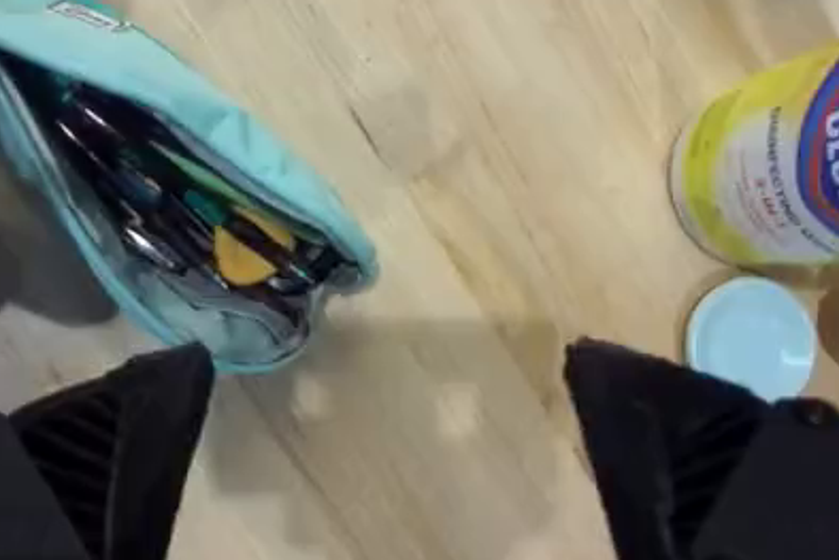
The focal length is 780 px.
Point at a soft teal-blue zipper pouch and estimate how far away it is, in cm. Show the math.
Pixel: (154, 171)
Opposite edges: (68, 236), (206, 79)
Span in the image = √((206 − 68)² + (236 − 79)²) = 209 px
Real span ≈ 9.2 cm
Depth = focal length × real span ÷ span in the image = 780 × 9.2 ÷ 209 = 34.3 cm
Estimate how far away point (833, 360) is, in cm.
47.4
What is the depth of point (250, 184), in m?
0.341
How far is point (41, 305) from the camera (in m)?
0.411
